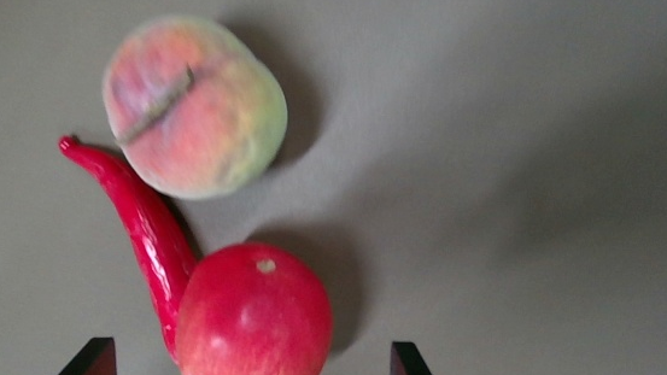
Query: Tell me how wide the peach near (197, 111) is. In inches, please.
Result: 3.2
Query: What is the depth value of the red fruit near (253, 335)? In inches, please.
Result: 7.6
